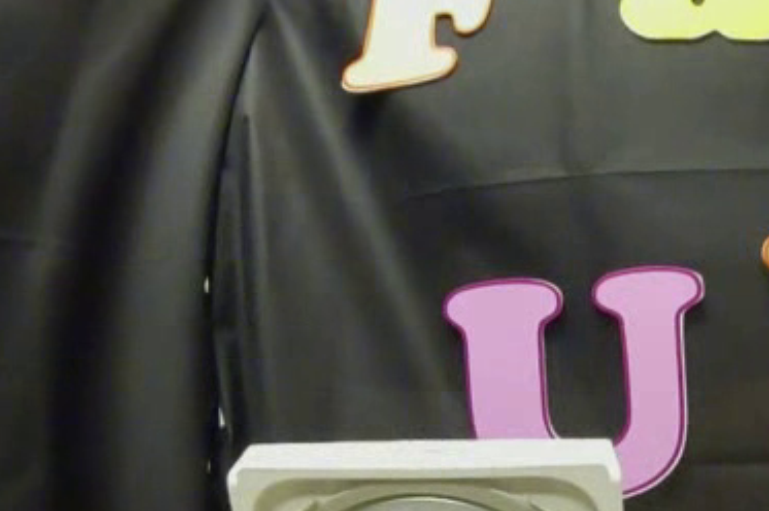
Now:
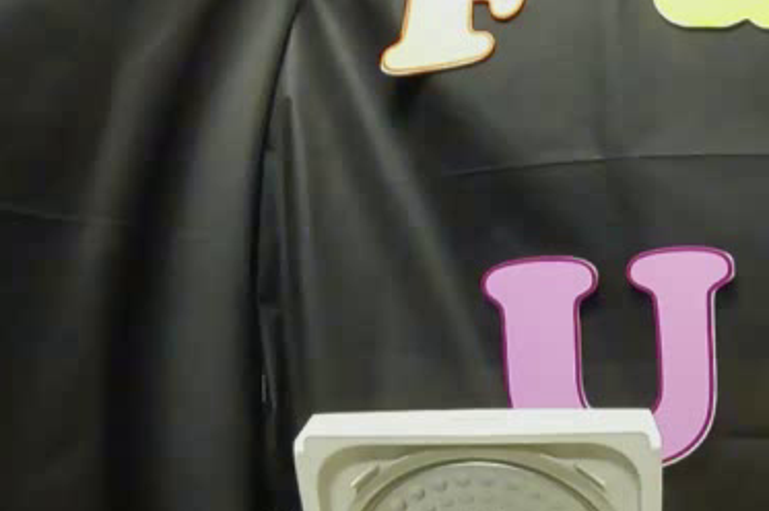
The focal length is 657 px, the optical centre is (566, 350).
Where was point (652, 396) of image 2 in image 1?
[619, 423]
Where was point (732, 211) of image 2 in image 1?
[702, 228]
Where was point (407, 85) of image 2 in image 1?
[368, 103]
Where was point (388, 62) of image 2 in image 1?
[349, 79]
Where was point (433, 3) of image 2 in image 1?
[396, 18]
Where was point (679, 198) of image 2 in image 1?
[646, 216]
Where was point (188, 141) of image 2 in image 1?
[144, 158]
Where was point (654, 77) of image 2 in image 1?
[621, 91]
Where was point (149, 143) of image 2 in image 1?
[103, 160]
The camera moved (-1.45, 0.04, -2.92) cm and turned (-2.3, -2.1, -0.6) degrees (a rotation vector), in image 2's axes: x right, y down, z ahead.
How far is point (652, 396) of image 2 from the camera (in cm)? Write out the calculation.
Same point in image 1: (619, 423)
Lens distortion: too large to triangulate
Estimated depth ≈ 74.6 cm
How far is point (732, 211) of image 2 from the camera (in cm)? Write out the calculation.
Same point in image 1: (702, 228)
Lens distortion: too large to triangulate
Estimated depth ≈ 73.4 cm
